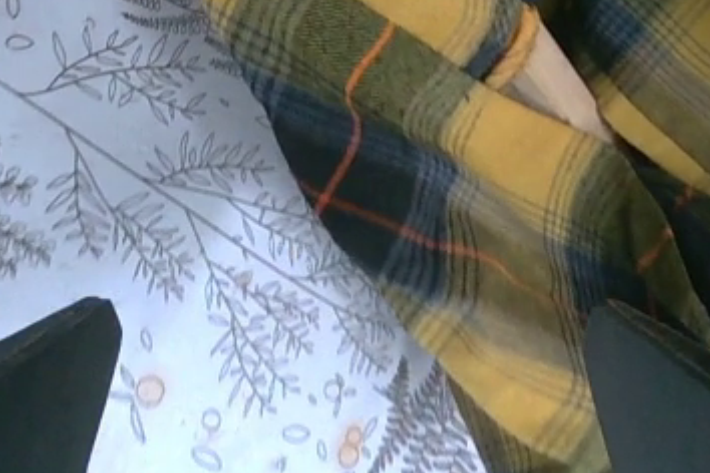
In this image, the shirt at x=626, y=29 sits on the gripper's right.
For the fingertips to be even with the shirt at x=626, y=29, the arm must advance 12.5 cm.
